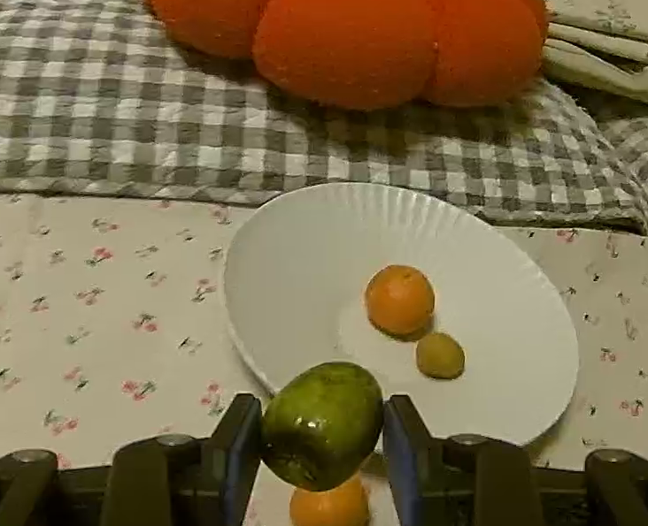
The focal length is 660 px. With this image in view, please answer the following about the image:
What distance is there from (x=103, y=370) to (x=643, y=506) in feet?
1.037

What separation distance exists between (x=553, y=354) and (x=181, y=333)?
8.61 inches

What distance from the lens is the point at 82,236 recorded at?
422 mm

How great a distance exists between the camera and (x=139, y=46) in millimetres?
489

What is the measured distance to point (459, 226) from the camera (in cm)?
44.2

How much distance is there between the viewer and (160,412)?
334mm

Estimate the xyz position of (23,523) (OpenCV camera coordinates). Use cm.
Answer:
(-3.8, 3.4, 7.4)

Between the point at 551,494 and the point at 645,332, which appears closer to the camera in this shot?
the point at 551,494

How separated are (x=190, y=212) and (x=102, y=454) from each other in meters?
0.194

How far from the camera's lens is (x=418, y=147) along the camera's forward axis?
50.1cm

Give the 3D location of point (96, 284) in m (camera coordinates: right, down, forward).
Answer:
(-0.141, 0.013, 0.393)

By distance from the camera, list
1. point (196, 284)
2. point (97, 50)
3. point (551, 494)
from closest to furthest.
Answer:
1. point (551, 494)
2. point (196, 284)
3. point (97, 50)

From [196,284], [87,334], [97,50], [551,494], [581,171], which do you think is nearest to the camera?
[551,494]

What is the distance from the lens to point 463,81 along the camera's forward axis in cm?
47.0

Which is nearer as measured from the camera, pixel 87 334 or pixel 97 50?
pixel 87 334

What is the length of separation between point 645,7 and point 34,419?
2.264ft

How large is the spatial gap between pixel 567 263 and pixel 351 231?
177 mm

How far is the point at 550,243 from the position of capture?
486 mm

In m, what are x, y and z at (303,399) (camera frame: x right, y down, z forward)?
(-0.005, 0.030, 0.144)

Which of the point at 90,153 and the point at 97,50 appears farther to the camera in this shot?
the point at 97,50

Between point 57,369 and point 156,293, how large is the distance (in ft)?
0.260

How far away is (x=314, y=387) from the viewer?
0.483 ft

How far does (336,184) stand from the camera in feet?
1.430
